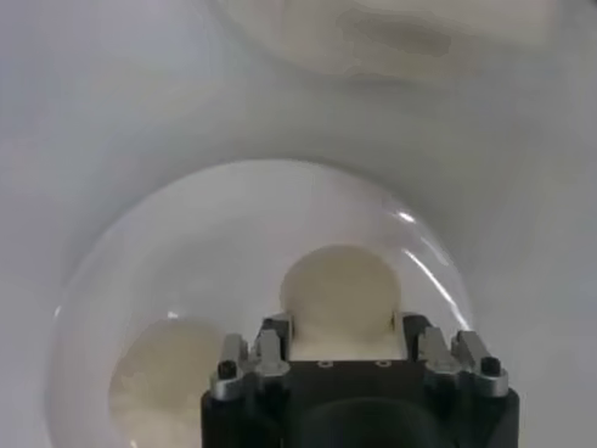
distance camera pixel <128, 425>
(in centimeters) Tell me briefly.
Approximately 28.4 cm.
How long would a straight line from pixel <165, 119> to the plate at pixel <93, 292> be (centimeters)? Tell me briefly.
It comes to 12.7 cm.
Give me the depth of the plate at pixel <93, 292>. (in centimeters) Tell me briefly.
It's about 27.8 cm away.
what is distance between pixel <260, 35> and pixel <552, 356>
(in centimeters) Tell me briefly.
That's roughly 34.1 cm.
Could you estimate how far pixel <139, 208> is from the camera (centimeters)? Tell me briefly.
That's 27.8 cm.
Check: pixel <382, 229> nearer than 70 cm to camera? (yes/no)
Yes
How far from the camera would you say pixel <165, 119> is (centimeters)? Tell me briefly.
Close to 28.4 cm.
